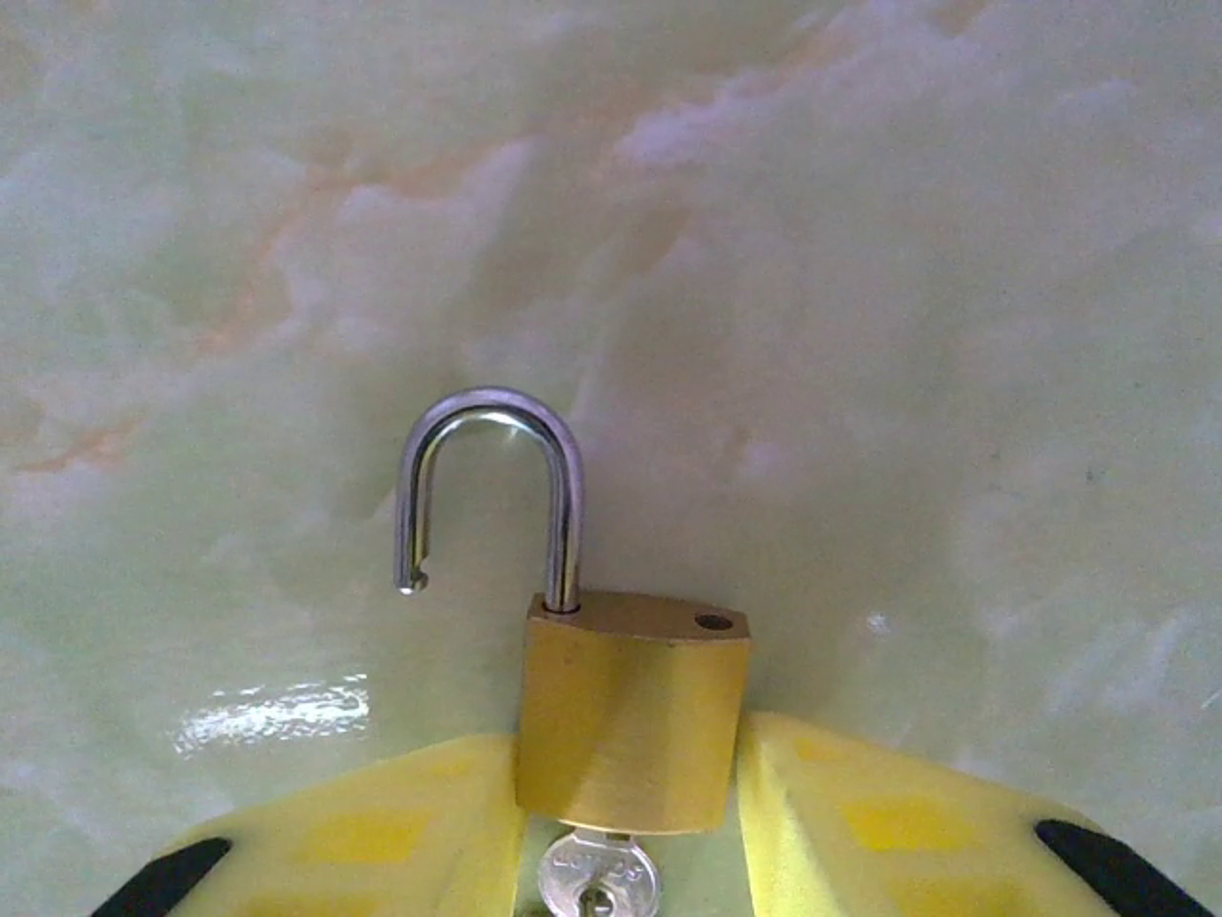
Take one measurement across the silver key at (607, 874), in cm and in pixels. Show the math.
Physical size ≈ 1.5 cm
Endpoints: (539, 874), (657, 874)
Size in pixels = 657 - 539 = 118 px
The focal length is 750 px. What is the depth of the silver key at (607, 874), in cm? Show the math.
Distance from the camera = focal length * physical size / size in pixels = 750 * 1.5 / 118 = 9.5 cm
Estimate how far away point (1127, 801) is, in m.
0.10
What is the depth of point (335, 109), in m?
0.08
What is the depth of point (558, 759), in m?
0.08
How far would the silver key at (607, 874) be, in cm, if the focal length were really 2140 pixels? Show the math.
Distance from the camera = focal length * physical size / size in pixels = 2140 * 1.5 / 118 = 27.2 cm
